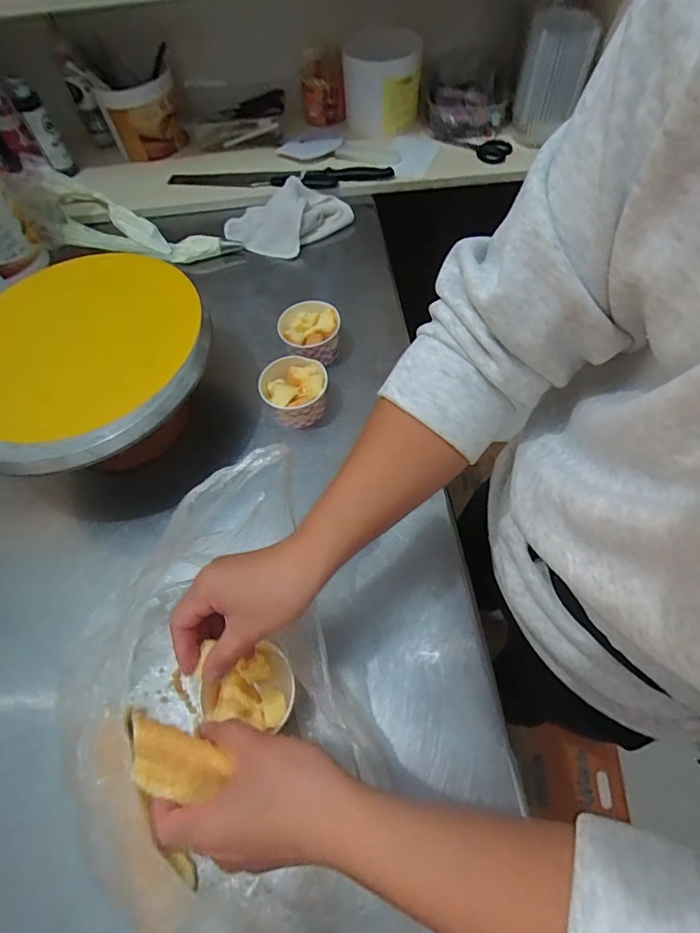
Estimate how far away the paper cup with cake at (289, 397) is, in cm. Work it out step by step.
Opposite edges: (294, 355), (294, 429)
Actual size: about 9.6 cm
Size in the image = 429 - 355 = 74 px
Focal length: about 450 px
Depth = focal length * actual size / size in the image = 450 * 9.6 / 74 = 58.4 cm
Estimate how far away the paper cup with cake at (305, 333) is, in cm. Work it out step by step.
Opposite edges: (324, 301), (324, 365)
Actual size: about 9.0 cm
Size in the image = 365 - 301 = 64 px
Depth = focal length * actual size / size in the image = 450 * 9.0 / 64 = 63.3 cm
